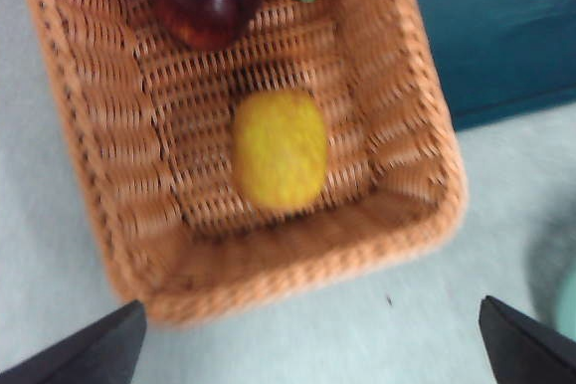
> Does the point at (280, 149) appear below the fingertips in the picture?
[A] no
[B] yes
A
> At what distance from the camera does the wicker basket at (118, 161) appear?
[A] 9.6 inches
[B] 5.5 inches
A
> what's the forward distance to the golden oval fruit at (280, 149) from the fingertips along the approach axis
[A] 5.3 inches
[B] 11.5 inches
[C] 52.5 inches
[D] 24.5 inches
A
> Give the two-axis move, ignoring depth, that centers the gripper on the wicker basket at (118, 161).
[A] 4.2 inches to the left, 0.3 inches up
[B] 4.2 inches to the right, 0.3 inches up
A
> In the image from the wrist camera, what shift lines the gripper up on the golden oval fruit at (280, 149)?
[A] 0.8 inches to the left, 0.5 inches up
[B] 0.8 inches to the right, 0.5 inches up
A
